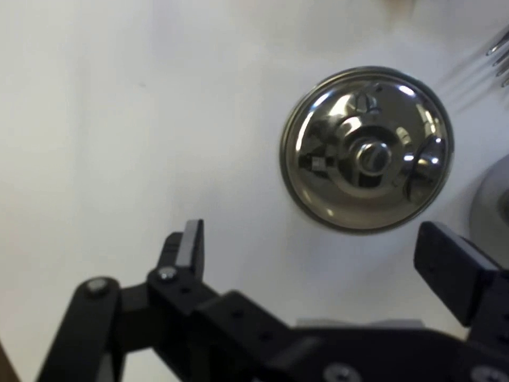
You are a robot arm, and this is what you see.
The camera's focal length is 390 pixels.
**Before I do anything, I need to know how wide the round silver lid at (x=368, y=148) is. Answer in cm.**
9.4 centimeters

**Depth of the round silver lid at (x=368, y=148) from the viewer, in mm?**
214 millimeters

